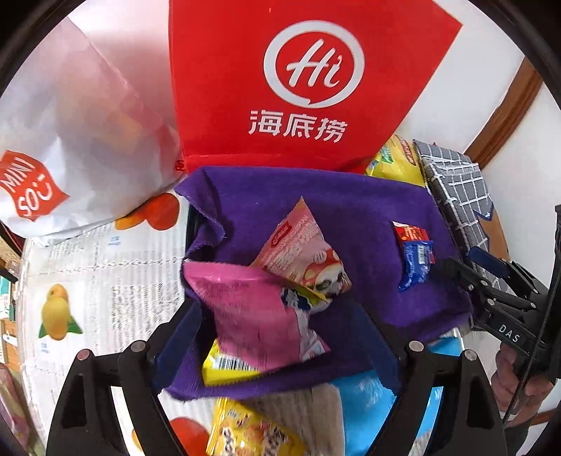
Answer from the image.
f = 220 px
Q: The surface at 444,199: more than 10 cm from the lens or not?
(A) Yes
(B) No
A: (A) Yes
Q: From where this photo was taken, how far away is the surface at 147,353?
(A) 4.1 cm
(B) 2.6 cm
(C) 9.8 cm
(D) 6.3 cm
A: (D) 6.3 cm
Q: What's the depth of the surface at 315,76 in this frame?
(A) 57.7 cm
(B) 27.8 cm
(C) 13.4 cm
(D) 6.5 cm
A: (C) 13.4 cm
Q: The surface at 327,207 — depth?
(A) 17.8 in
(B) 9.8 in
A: (B) 9.8 in
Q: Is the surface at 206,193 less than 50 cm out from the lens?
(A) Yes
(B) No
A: (A) Yes
